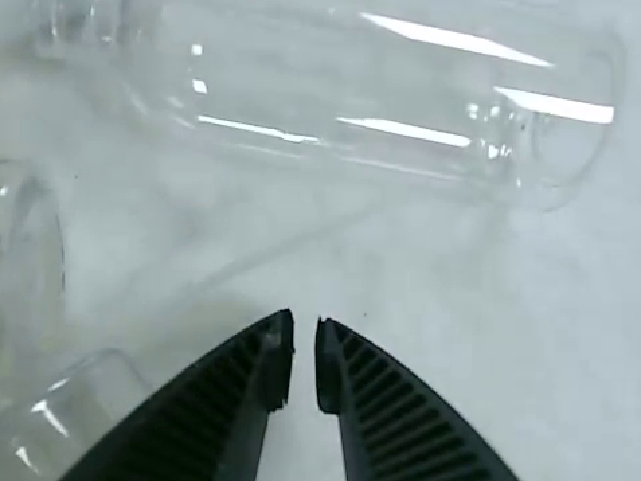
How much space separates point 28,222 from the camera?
0.144 metres

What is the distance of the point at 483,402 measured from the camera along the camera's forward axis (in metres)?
0.157

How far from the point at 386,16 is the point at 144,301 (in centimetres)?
9.9

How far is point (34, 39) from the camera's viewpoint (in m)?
0.152

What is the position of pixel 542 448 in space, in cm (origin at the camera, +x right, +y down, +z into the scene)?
(5.9, 5.6, 15.9)

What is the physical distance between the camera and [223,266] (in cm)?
15.2

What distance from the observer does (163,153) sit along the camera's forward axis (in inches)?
6.13

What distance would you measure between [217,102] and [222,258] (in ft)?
0.132

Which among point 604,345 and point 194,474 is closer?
point 194,474

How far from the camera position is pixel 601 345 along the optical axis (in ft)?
0.541

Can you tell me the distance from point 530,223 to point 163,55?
0.345 feet

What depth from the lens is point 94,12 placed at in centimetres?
15.4

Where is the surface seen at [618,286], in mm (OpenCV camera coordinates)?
(83, 13, 167)

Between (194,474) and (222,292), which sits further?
(222,292)

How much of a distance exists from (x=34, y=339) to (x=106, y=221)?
0.106 ft

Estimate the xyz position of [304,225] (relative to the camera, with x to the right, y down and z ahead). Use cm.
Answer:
(-0.4, -0.4, 15.6)

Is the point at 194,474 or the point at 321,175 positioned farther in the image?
the point at 321,175

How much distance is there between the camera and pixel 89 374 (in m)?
0.139

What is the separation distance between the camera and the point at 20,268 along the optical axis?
14.2 cm
